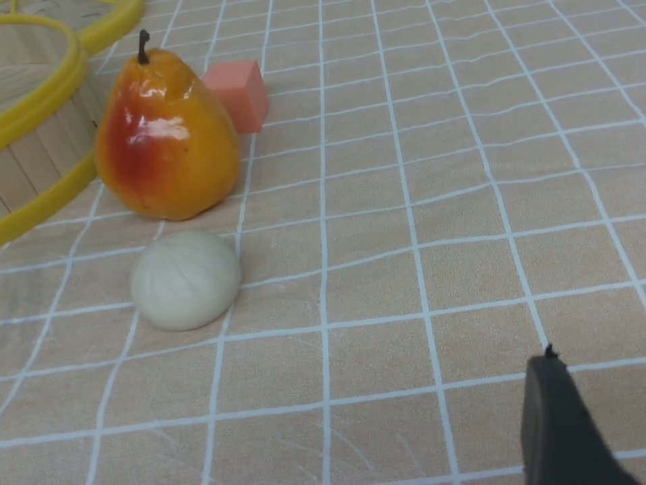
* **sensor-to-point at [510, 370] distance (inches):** 10
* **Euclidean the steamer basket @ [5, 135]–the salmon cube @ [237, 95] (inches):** 5
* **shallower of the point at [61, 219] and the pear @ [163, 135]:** pear @ [163, 135]
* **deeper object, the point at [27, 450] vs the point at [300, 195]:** point at [300, 195]
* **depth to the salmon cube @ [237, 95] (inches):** 16
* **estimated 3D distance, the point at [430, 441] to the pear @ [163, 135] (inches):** 8
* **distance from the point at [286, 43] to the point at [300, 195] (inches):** 9
